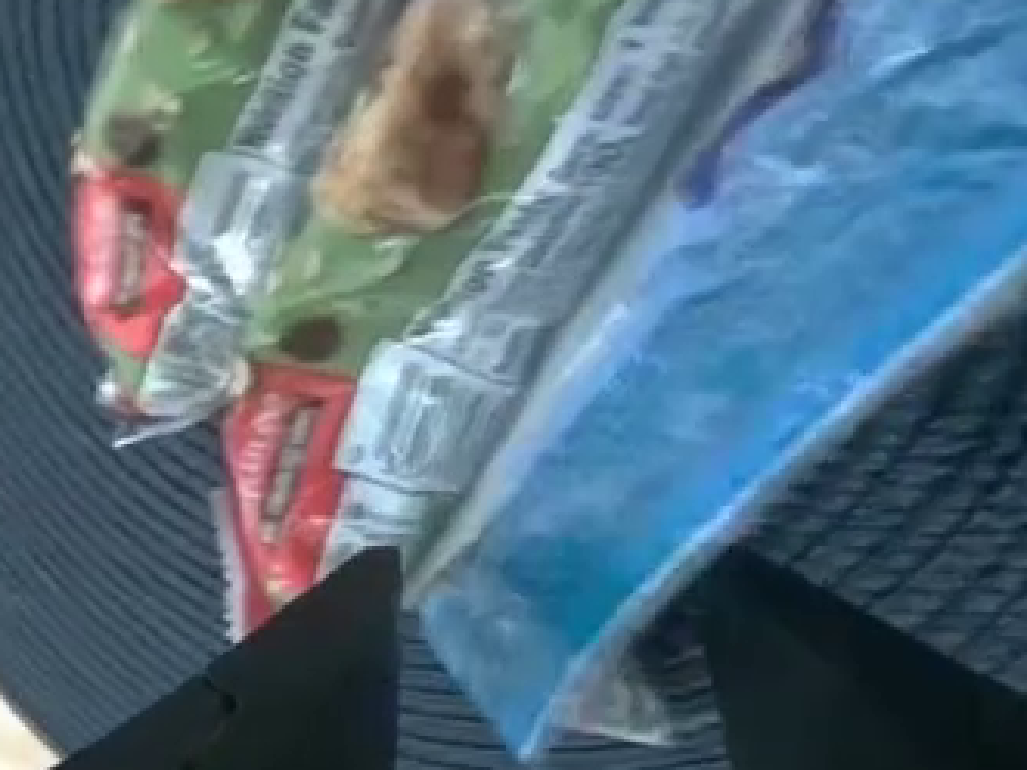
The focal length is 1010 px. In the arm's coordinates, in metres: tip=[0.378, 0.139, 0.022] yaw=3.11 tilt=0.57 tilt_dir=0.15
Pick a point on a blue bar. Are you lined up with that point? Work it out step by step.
Blue bar: pixel (876, 256)
Spot straight below the gripper: (557, 585)
Error right in the image ~ 0.024 m
Error up in the image ~ 0.038 m
Image right, in the arm's axes = (cos(yaw), sin(yaw)) = (cos(3.11), sin(3.11)) = (-1.000, 0.032)
Image up, in the arm's axes = (-sin(yaw), cos(yaw)) = (-0.032, -1.000)
Move = error right * image right + error up * image up = 0.024 * (-1.000, 0.032) + 0.038 * (-0.032, -1.000) = (-0.025, -0.037) m
Target = tip + move = (0.378, 0.139) + (-0.025, -0.037) = (0.353, 0.102) m
Length of the move = sqrt((-0.025)**2 + (-0.037)**2) = 0.045 m
Lined up (within 0.02 m)? 0.045 >= 0.02, so no
